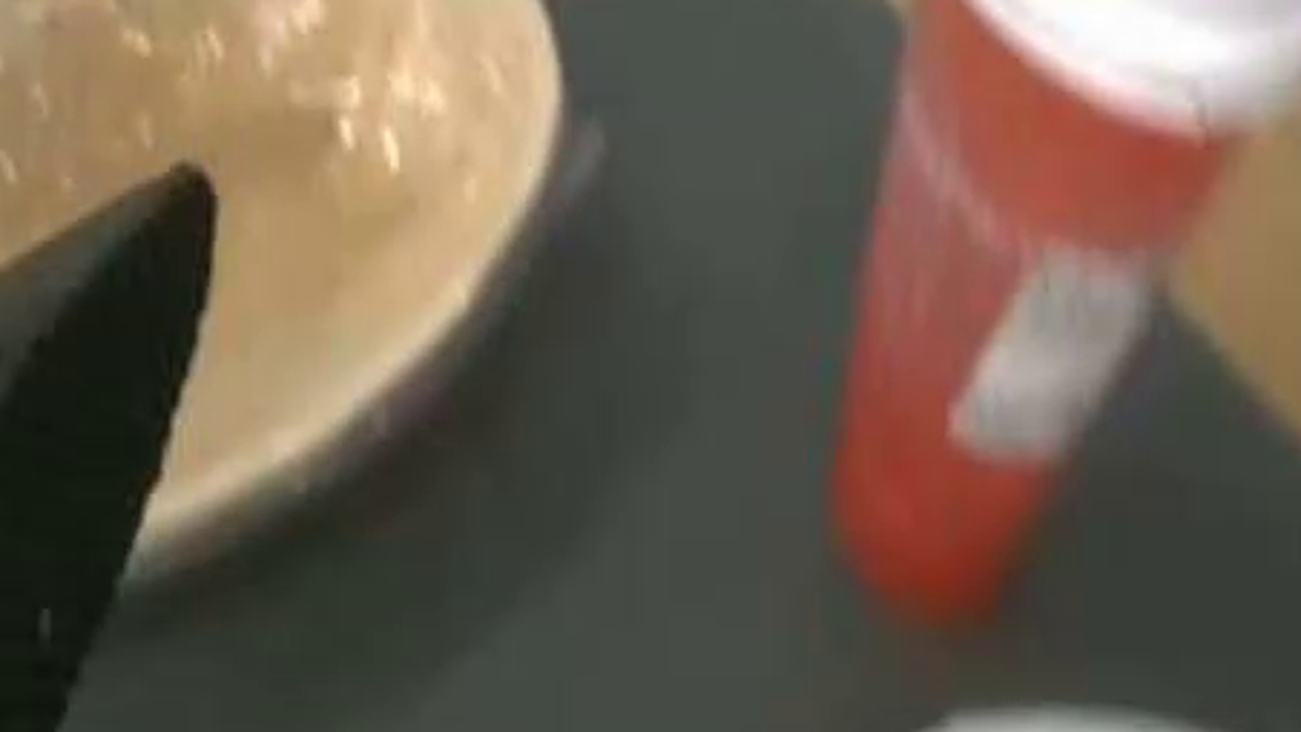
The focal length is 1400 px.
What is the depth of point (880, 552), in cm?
38.5
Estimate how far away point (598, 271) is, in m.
0.440
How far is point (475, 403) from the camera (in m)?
0.409
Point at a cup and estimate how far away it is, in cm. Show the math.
Location: (1064, 165)
Opposite edges: (901, 73), (1283, 117)
Size in the image = sqrt((1283 - 901)^2 + (117 - 73)^2) = 385 px
Physical size ≈ 7.7 cm
Depth = focal length * physical size / size in the image = 1400 * 7.7 / 385 = 28.0 cm
